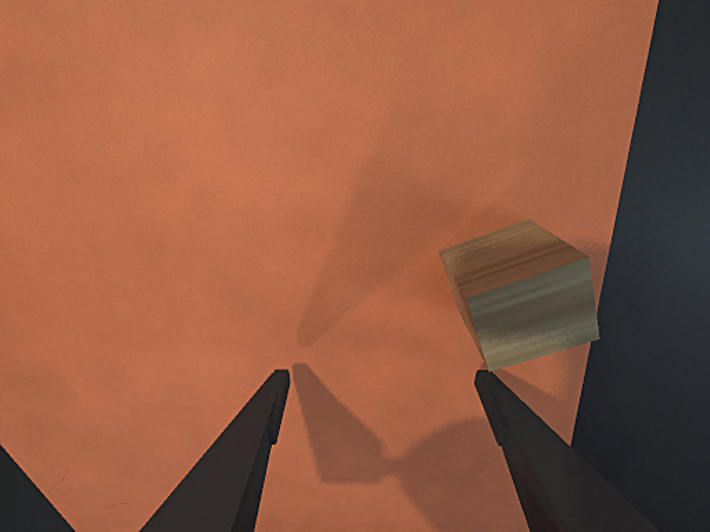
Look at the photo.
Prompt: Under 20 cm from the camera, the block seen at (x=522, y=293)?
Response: Yes.

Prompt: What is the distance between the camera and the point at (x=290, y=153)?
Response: 11.9 cm.

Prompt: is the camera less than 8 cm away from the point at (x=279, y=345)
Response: No.

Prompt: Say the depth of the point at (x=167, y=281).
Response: 14.1 cm.

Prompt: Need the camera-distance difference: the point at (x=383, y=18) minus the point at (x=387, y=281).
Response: -3.9 cm.

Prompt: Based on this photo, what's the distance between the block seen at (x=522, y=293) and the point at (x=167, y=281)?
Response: 13.5 cm.

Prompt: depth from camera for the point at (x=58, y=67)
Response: 10.8 cm.

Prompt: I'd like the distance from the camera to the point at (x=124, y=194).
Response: 12.5 cm.

